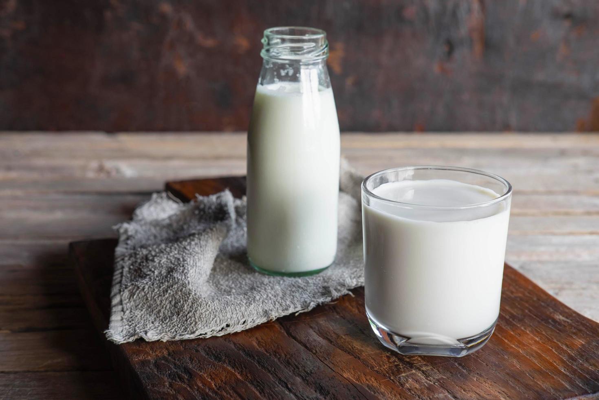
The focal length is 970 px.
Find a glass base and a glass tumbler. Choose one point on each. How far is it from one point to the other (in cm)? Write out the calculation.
Glass base: at (430, 349), depth ≈ 56.4 cm
Glass tumbler: at (434, 256), depth ≈ 54.3 cm
Gap across the image ≈ 5.5 cm
Depth gap = 56.4 − 54.3 = 2.1 cm
Distance = √(gap across the image² + depth gap²) = √(5.5² + 2.1²) = 5.9 cm
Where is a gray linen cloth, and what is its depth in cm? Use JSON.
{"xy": [215, 268], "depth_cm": 67.7}
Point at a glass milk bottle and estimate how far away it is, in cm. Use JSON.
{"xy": [292, 158], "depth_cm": 64.3}
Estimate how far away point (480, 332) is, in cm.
56.5
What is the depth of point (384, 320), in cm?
57.1
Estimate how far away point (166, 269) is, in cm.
63.8
